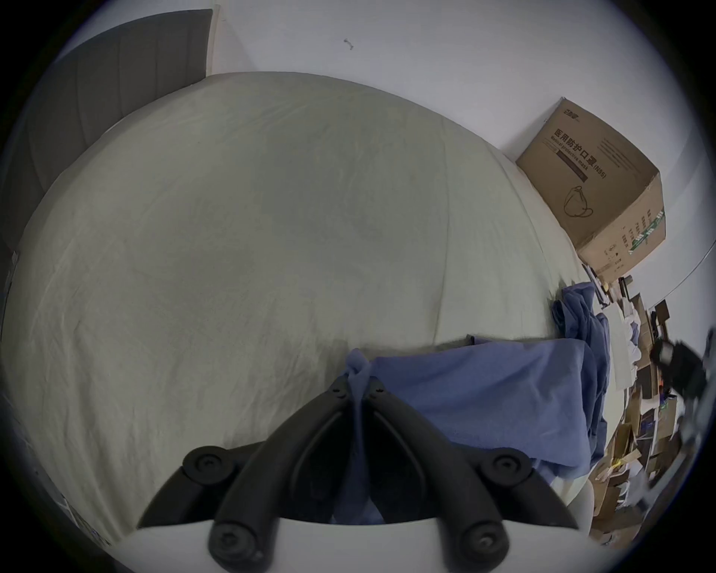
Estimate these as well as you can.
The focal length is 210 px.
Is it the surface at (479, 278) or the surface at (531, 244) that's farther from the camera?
surface at (531, 244)

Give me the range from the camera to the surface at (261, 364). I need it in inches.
3.9

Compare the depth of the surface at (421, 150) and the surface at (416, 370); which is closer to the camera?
surface at (416, 370)

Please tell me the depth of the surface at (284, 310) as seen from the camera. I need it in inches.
4.5

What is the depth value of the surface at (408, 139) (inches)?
12.0

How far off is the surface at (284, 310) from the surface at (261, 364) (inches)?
1.3

